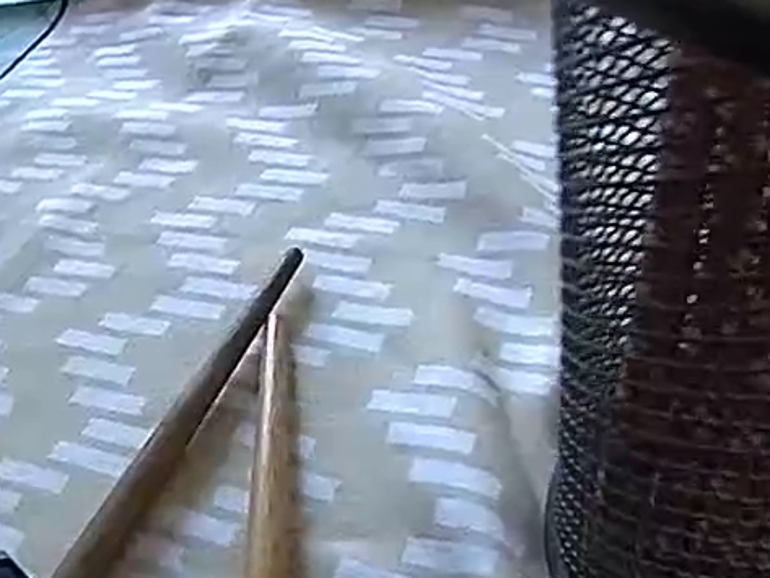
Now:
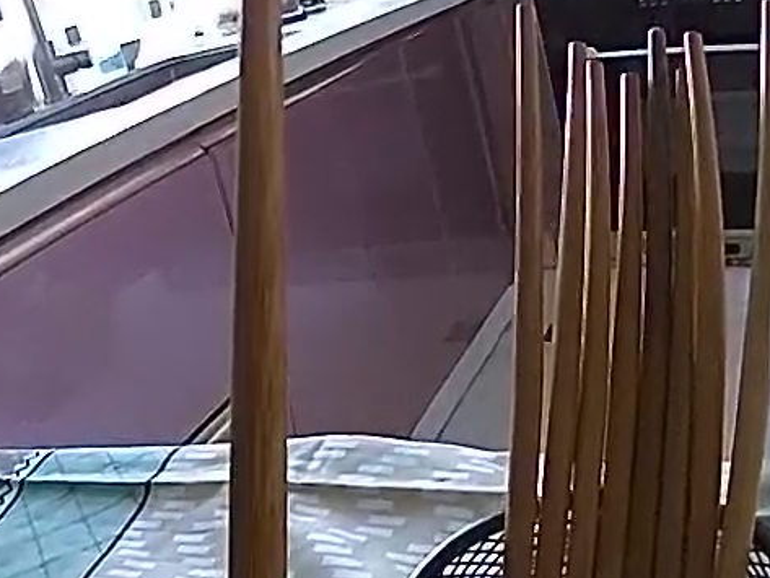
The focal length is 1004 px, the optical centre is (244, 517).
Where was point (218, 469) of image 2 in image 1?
out of view
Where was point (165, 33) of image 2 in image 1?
out of view
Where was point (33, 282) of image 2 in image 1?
out of view
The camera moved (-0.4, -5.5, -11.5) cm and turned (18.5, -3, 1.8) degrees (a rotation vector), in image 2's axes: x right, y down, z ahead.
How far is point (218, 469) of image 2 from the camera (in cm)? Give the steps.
Match in image 1: out of view, so can't triangulate
Estimated depth ~ 46.6 cm
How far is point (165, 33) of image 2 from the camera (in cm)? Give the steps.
Match in image 1: out of view, so can't triangulate
Estimated depth ~ 187.8 cm
